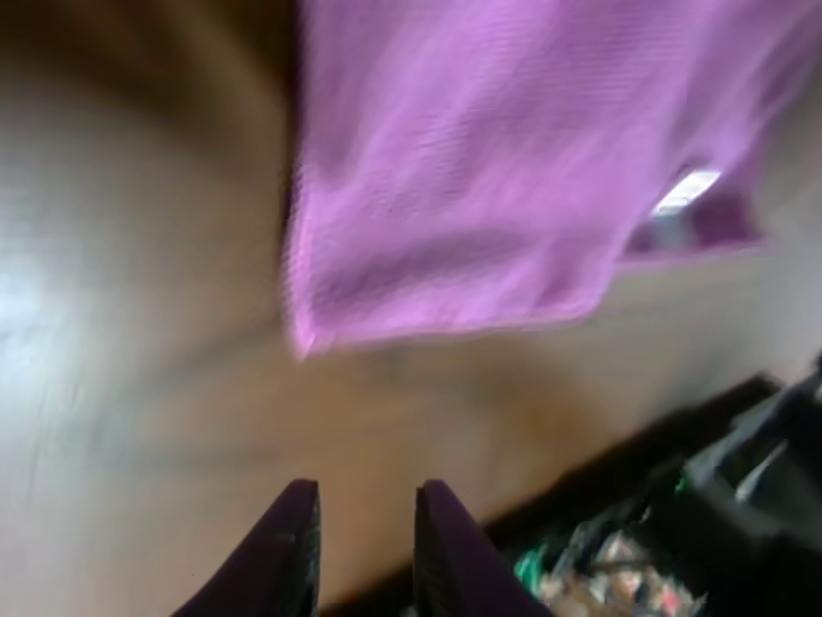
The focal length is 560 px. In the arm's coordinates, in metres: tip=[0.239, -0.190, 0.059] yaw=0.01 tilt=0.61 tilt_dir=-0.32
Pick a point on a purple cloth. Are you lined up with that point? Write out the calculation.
Purple cloth: pixel (512, 119)
Spot straight below the gripper: (202, 297)
Error right in the picture ≈ 0.094 m
Error up in the picture ≈ 0.033 m
Picture right, in the arm's axes = (cos(yaw), sin(yaw)) = (cos(0.01), sin(0.01)) = (1.000, 0.010)
Picture up, in the arm's axes = (-sin(yaw), cos(yaw)) = (-0.010, 1.000)
Move = error right * picture right + error up * picture up = 0.094 * (1.000, 0.010) + 0.033 * (-0.010, 1.000) = (0.094, 0.034) m
Target = tip + move = (0.239, -0.190) + (0.094, 0.034) = (0.333, -0.156) m
Distance to move = sqrt(0.094^2 + 0.034^2) = 0.100 m
Lined up (within 0.02 m)? 0.100 >= 0.02, so no
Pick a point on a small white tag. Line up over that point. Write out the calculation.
Small white tag: pixel (702, 179)
Spot straight below the gripper: (202, 297)
Error right in the picture ≈ 0.214 m
Error up in the picture ≈ -0.011 m (measured in the arm's xy plane; from this camera angle, the point appears above the landing spot)
Picture right, in the arm's axes = (cos(yaw), sin(yaw)) = (cos(0.01), sin(0.01)) = (1.000, 0.010)
Picture up, in the arm's axes = (-sin(yaw), cos(yaw)) = (-0.010, 1.000)
Move = error right * picture right + error up * picture up = 0.214 * (1.000, 0.010) + (-0.011) * (-0.010, 1.000) = (0.214, -0.009) m
Target = tip + move = (0.239, -0.190) + (0.214, -0.009) = (0.453, -0.199) m
Distance to move = sqrt(0.214^2 + (-0.009)^2) = 0.214 m
Already lined up (within 0.02 m)? 0.214 >= 0.02, so no
